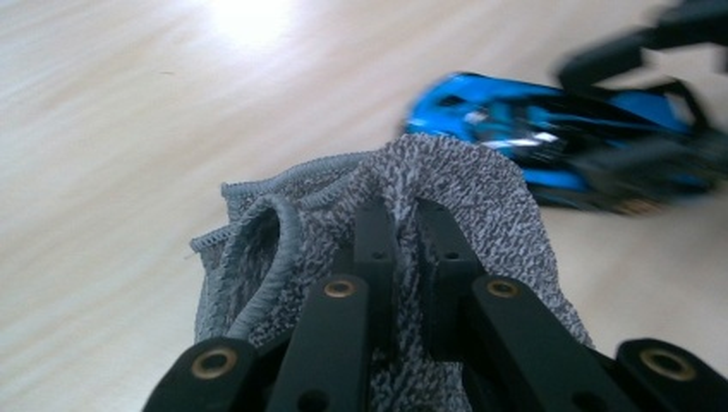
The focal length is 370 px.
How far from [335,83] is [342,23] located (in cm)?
5.0

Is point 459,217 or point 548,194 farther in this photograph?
point 548,194

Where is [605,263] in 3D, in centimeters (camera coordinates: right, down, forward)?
(12.2, 2.9, 18.6)

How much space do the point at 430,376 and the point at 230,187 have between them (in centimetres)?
14.4

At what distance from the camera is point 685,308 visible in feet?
0.584

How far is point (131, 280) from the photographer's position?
0.174m

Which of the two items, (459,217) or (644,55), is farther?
(644,55)

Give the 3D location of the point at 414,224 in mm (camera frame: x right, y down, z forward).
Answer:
(12, 4, 85)

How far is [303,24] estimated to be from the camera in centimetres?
24.3

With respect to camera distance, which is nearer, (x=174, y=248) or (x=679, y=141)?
(x=679, y=141)

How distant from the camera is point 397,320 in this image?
0.077 metres

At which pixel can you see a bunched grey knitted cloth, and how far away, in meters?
(481, 213), 0.092 meters

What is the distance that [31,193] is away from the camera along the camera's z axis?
190 mm

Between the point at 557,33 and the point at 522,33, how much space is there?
24mm

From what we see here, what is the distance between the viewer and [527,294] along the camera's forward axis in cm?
6.4

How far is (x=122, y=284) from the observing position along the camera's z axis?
0.174m

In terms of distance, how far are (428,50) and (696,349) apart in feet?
0.693

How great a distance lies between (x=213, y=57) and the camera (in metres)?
0.229
